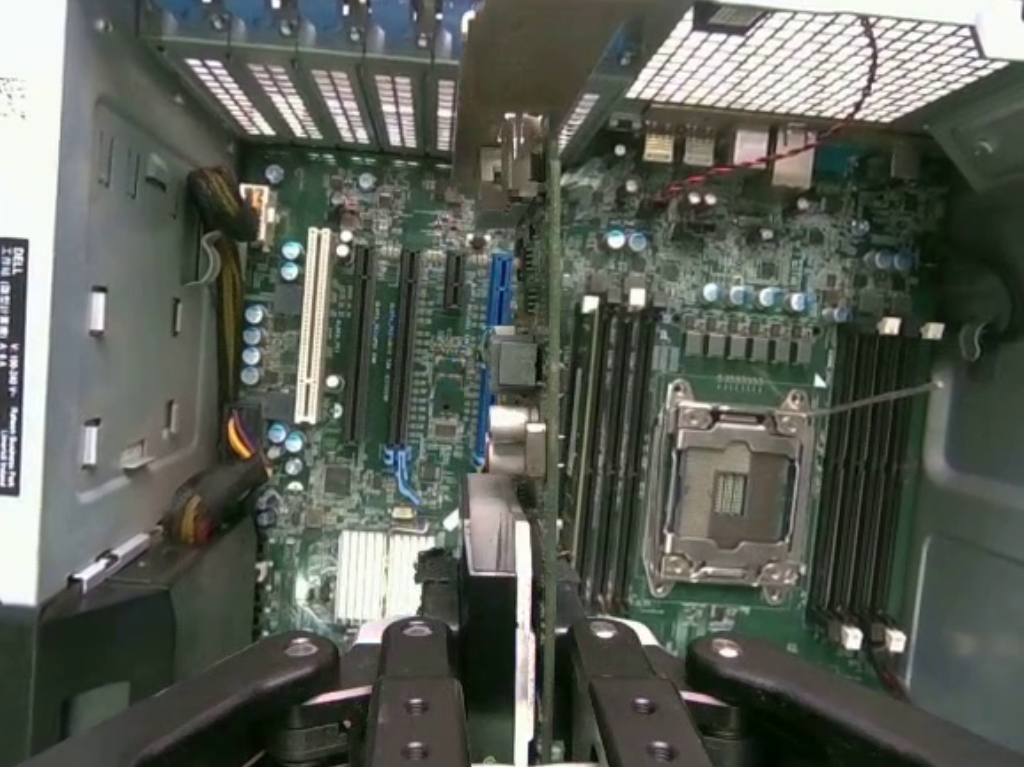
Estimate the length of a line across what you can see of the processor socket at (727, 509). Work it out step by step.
Actual span: about 8.3 cm
Endpoints: (722, 583), (735, 406)
Apparent span = sqrt((735 - 722)^2 + (583 - 406)^2) = 177 px
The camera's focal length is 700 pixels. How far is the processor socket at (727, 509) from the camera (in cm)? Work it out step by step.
Depth = focal length * actual span / apparent span = 700 * 8.3 / 177 = 32.8 cm
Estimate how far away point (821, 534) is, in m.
0.322
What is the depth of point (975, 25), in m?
0.171
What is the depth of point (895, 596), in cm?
32.8
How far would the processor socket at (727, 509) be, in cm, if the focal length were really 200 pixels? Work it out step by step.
Depth = focal length * actual span / apparent span = 200 * 8.3 / 177 = 9.4 cm
